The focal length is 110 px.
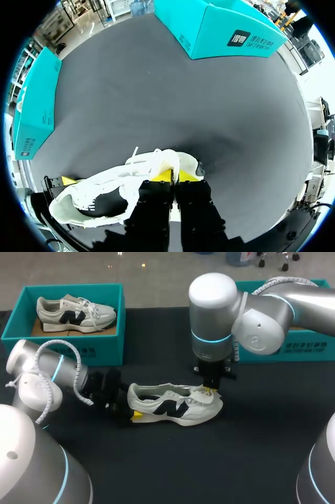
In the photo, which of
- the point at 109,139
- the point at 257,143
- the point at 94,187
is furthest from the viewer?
the point at 257,143

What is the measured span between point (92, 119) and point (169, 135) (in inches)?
6.39

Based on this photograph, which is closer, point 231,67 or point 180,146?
point 180,146

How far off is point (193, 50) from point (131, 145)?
21.7 centimetres

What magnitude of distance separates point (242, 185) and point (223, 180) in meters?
0.06

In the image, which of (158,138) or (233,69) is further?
(233,69)

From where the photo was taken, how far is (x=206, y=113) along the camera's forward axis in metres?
0.19

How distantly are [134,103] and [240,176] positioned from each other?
10.01 inches

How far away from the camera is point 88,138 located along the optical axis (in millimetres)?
172

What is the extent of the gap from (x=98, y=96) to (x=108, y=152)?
118mm

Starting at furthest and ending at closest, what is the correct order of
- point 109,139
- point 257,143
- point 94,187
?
1. point 257,143
2. point 109,139
3. point 94,187

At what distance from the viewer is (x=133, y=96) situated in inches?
7.38

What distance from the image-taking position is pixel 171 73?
0.650 ft

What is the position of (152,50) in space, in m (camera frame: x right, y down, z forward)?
(-0.055, -0.183, 0.203)

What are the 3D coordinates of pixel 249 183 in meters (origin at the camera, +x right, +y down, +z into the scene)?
(0.165, 0.122, 0.184)

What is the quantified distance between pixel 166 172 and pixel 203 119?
11.9cm

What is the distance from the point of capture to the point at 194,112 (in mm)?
192

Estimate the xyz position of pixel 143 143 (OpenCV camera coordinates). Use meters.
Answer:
(-0.054, 0.024, 0.179)

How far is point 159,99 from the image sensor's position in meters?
0.19

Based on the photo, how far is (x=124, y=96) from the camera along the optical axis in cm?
18.6

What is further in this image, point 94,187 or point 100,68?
point 100,68

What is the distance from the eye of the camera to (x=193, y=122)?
0.622 feet

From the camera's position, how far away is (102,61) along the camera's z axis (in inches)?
7.61
